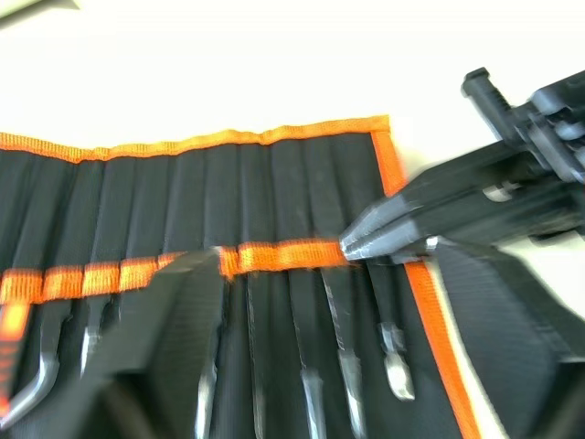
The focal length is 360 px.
Prompt: I want the depth gap: how far behind the point at <494, 344> is the point at <230, 224> in meters?
Response: 0.089 m.

Prompt: Is the point at <133, 144> farther from the camera than the point at <313, 240>, or is it the other way around?
Response: The point at <133, 144>.

Prompt: Does the camera see the point at <334, 50> at a greater distance than the point at <318, 399>?
Response: Yes.

Prompt: At what distance from the camera does the point at <548, 218> appear in meters?
Response: 0.124 m.

Prompt: Tell me how far it is between the point at <313, 240> and the point at <230, 224>. Use meters.
Response: 0.038 m.

